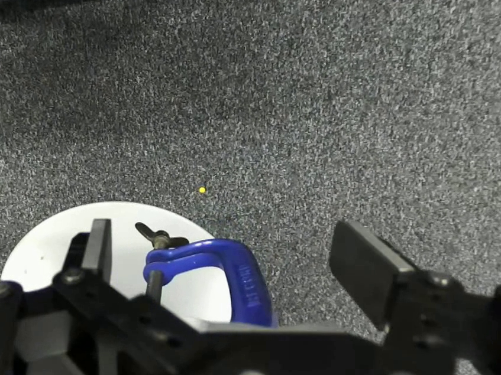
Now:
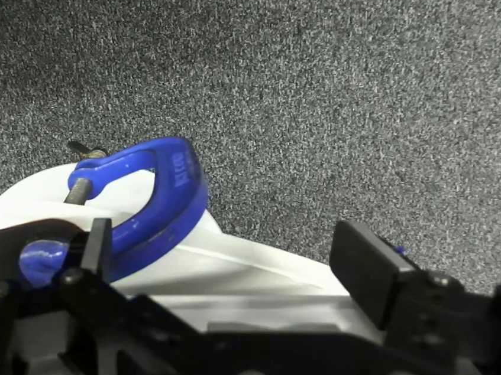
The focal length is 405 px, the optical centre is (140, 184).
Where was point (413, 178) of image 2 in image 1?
[431, 239]
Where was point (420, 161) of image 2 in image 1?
[440, 224]
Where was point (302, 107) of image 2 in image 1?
[328, 166]
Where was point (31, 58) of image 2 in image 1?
[77, 104]
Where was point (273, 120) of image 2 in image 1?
[299, 175]
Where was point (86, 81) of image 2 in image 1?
[126, 129]
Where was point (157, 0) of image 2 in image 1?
[198, 61]
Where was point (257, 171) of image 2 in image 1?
[280, 221]
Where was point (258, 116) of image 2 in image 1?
[285, 171]
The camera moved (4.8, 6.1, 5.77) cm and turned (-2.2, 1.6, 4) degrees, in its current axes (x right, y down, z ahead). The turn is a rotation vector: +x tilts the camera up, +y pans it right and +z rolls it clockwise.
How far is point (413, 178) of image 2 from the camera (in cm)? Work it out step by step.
Match in image 1: (431, 239)
Lens distortion: small
Corrected for the turn = (431, 239) rotated by (2.2, -1.6, -4) degrees = (416, 203)
Shift in y = 203 - 178 = 25 px
Pixels from centre = 203 - 184 = 19 px
Depth = (focal length * move down - pixels from centre * move ahead) / shift = (405 * 6.1 - 19 * 5.77) / 25 = (2470.5 - 109.63) / 25 = 2360.87 / 25 = 94.4 cm
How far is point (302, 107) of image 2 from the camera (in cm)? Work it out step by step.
Match in image 1: (328, 166)
Lens distortion: small
Corrected for the turn = (328, 166) rotated by (2.2, -1.6, -4) degrees = (313, 138)
Shift in y = 138 - 107 = 31 px
Pixels from centre = 138 - 184 = -46 px
Depth = (focal length * move down - pixels from centre * move ahead) / shift = (405 * 6.1 - (-46) * 5.77) / 31 = (2470.5 - (-265.42)) / 31 = 2735.92 / 31 = 88.3 cm
